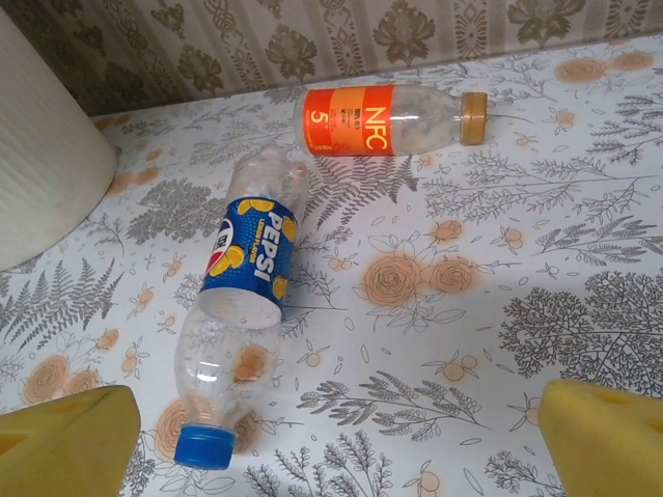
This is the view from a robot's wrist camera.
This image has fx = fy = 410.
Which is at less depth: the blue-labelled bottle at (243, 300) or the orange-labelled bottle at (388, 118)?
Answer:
blue-labelled bottle
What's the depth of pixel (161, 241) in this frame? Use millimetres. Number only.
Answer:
391
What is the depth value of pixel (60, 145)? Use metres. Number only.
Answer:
0.420
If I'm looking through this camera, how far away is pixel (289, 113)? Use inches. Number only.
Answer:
18.1
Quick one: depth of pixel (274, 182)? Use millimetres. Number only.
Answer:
309
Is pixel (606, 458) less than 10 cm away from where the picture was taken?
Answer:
yep
